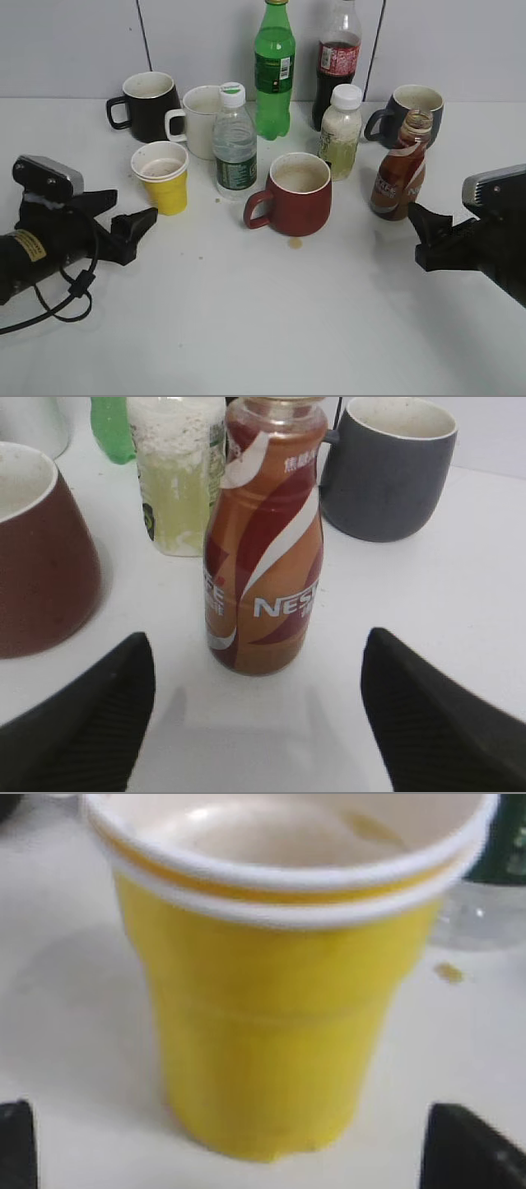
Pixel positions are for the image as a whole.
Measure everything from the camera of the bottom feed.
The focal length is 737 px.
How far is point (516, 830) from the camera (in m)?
0.19
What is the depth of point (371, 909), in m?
0.11
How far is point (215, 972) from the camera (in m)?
0.12
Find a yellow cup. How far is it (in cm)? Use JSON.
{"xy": [287, 923], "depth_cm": 10.8}
